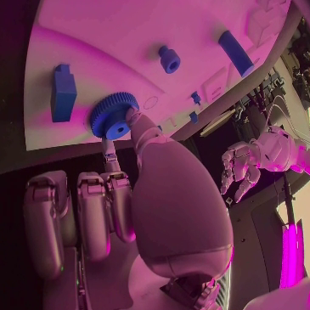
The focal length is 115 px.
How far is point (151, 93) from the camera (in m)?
0.137
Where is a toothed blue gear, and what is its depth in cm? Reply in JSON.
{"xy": [113, 116], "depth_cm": 11.5}
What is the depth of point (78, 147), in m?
0.166
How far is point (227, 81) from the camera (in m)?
0.188
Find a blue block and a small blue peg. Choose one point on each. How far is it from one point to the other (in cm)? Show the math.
Blue block: at (63, 94), depth ~ 5.3 cm
Small blue peg: at (169, 58), depth ~ 6.7 cm
Gap in the image plane ~ 6.9 cm
Depth gap = 6.7 - 5.3 = 1.4 cm
Straight-line distance = sqrt(gap in the image plane**2 + depth gap**2) = sqrt(6.9**2 + 1.4**2) = 7.0 cm
